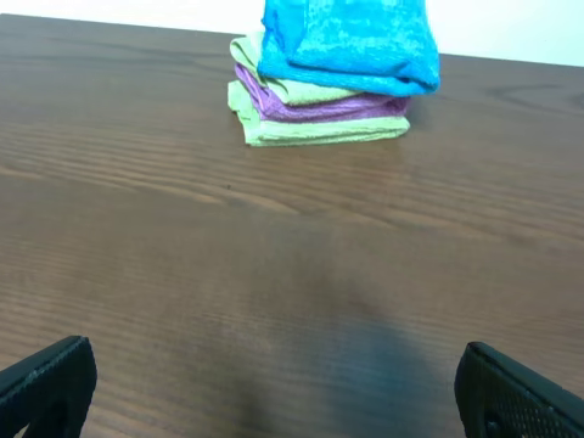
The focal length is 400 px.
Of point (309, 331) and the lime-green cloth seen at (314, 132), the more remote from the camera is the lime-green cloth seen at (314, 132).
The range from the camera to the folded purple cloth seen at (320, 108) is 35.1cm.
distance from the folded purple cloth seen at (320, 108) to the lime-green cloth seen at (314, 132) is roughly 2.3cm
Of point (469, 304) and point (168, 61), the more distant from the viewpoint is point (168, 61).
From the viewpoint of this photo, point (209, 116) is 40.6cm away.
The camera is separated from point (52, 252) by 27.2cm.
